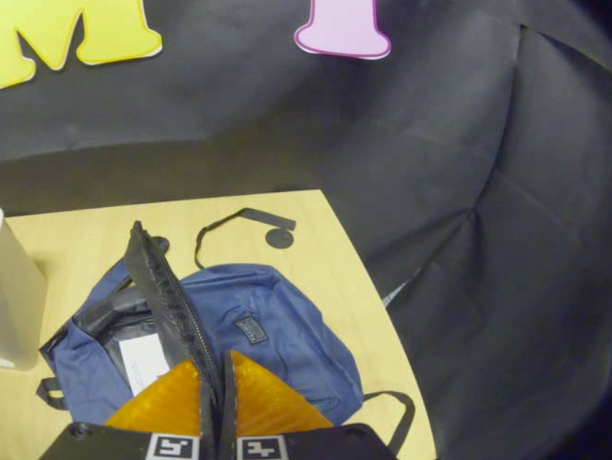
If I'm looking through this camera, how far away is the point at (401, 43) in centimeters?
Answer:
44.1 cm
What's the range from the camera to the point at (417, 158) in centimeters?
Answer:
64.1 cm
So how far away from us is the point at (451, 344) in this picture in centimeters?
Answer:
82.4 cm
Is it the point at (259, 325) or the point at (354, 241) that's farther from the camera?
Answer:
the point at (354, 241)
ok so the point at (273, 425) and the point at (83, 265), which one is further away from the camera in this shot
Answer:
the point at (83, 265)
How far apart, point to point, are the point at (83, 265) and the point at (417, 158) in centimeters?
Answer:
73.3 cm
how far apart the point at (259, 325) and the point at (451, 344)
(in centimeters)
Answer:
72.7 cm
